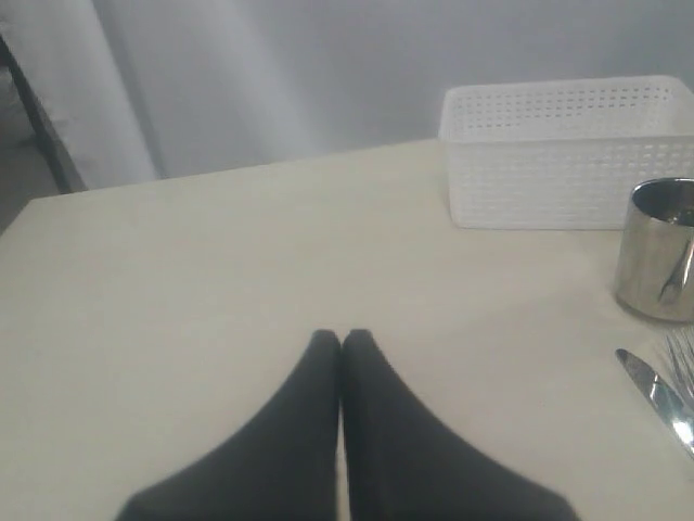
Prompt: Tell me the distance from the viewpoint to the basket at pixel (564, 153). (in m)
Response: 0.43

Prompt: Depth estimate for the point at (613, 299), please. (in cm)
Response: 40

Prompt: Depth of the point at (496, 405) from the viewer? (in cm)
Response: 33

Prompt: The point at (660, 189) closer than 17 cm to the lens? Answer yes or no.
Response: no

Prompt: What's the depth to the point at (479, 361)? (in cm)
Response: 36

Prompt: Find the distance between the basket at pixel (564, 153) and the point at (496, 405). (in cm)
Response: 21

